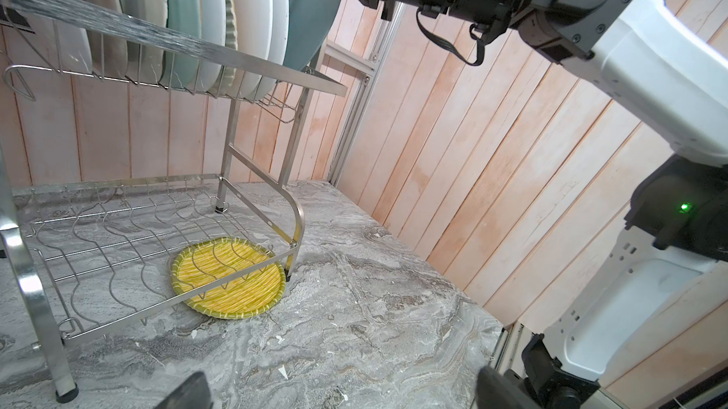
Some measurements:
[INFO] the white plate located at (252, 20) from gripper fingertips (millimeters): 288
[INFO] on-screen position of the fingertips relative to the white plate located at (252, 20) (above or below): below
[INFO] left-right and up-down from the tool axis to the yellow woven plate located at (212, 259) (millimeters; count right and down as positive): (-218, 160)
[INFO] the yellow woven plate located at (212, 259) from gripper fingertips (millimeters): 431
